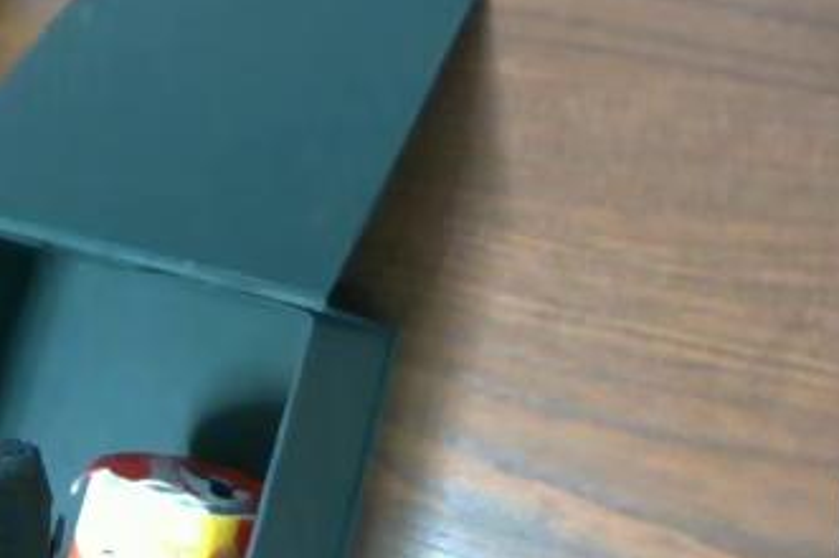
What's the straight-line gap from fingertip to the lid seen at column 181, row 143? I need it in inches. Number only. 10
